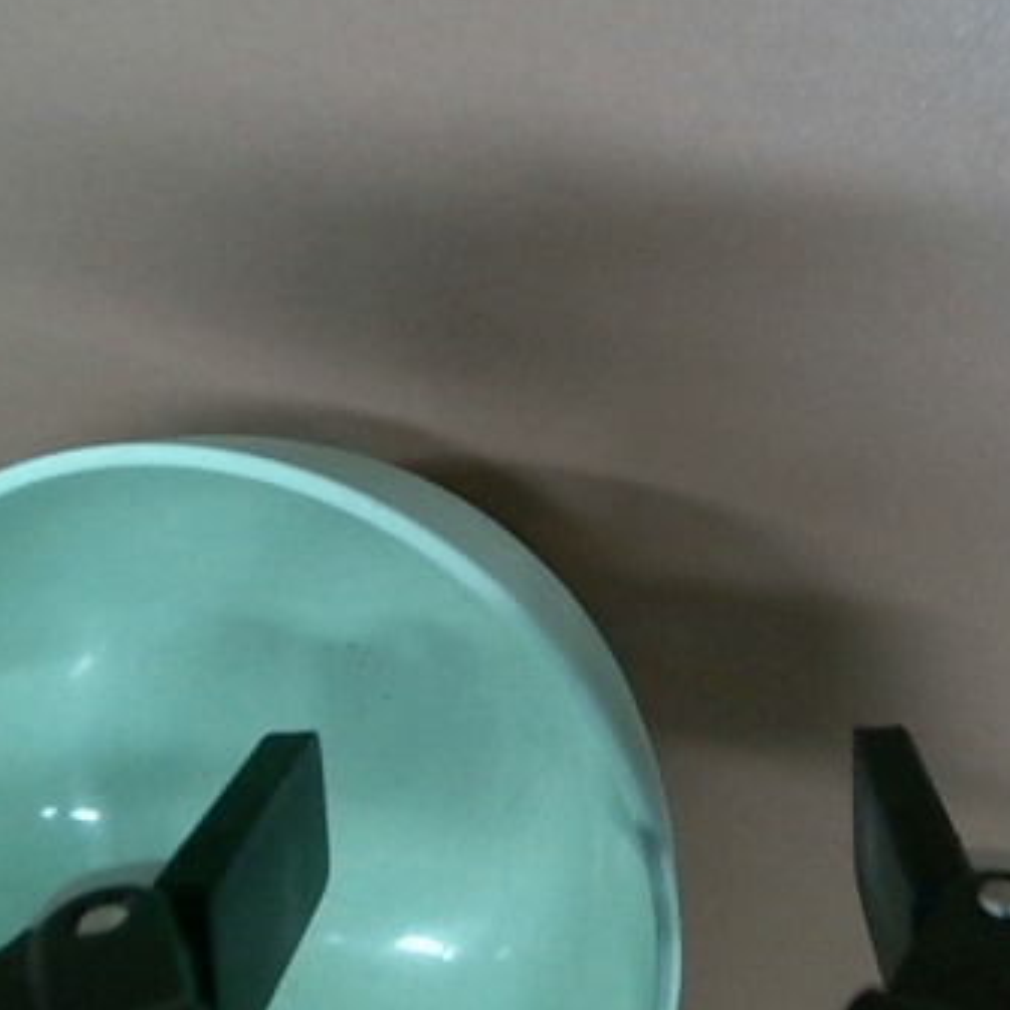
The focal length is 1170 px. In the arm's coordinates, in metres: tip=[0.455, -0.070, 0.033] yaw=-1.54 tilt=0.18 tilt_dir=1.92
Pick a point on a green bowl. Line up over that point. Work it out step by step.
Green bowl: pixel (152, 643)
Where the gripper would land: (640, 649)
Offset right in the picture ≈ -0.086 m
Offset up in the picture ≈ 0.000 m
Picture right, in the arm's axes = (cos(yaw), sin(yaw)) = (cos(-1.54), sin(-1.54)) = (0.031, -1.000)
Picture up, in the arm's axes = (-sin(yaw), cos(yaw)) = (1.000, 0.031)
Move = offset right × picture right + offset up × picture up = -0.086 × (0.031, -1.000) + 0.000 × (1.000, 0.031) = (-0.003, 0.086) m
Target = tip + move = (0.455, -0.070) + (-0.003, 0.086) = (0.452, 0.016) m
Distance to move = √((-0.003)² + 0.086²) = 0.086 m
Lined up before moving (within 0.02 m)? 0.086 ≥ 0.02, so no
